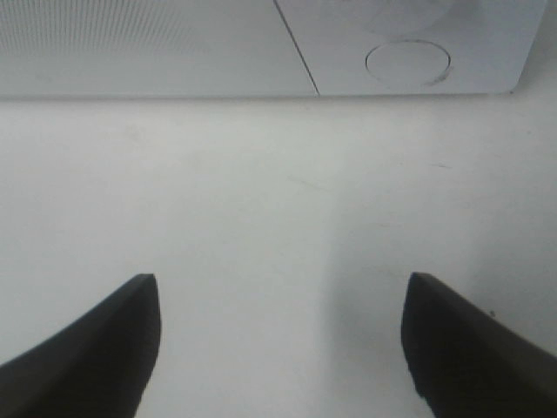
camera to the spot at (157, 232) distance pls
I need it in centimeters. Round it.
26 cm.
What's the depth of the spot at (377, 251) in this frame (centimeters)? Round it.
22 cm.
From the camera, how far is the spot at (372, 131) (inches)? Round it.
9 in.
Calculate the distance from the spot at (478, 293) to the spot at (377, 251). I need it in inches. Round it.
2 in.
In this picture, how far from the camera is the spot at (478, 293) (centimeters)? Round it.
20 cm.
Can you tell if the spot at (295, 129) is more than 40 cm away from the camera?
No.
